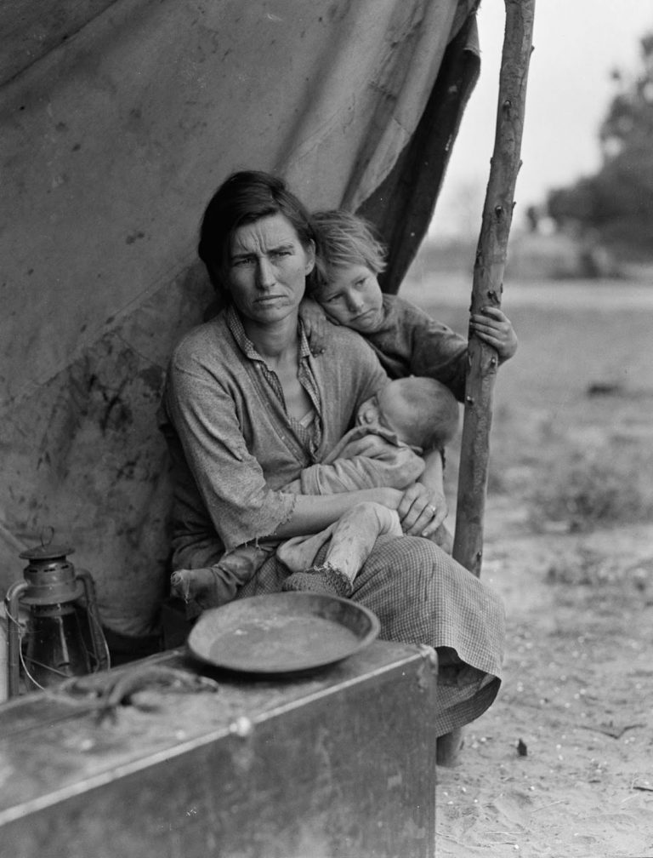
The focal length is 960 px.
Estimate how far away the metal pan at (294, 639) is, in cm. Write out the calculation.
Edge pixels: (188, 634), (378, 633)
Physical span ≈ 37.2 cm
Apparent span = √((378 − 188)² + (634 − 633)²) = 190 px
Distance from the camera = focal length × physical span / apparent span = 960 × 37.2 / 190 = 188.0 cm
